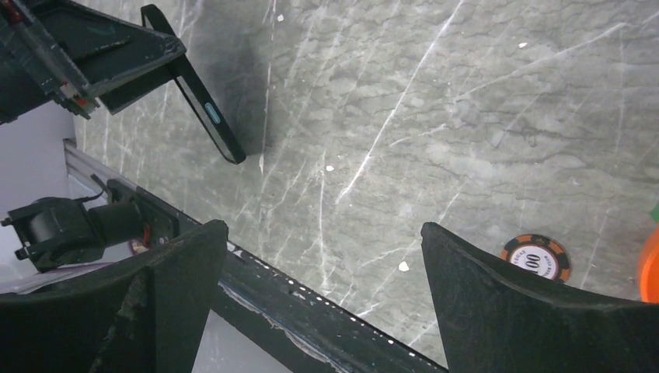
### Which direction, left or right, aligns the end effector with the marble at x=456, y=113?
Right.

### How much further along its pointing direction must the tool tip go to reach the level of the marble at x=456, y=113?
Approx. 10.7 cm.

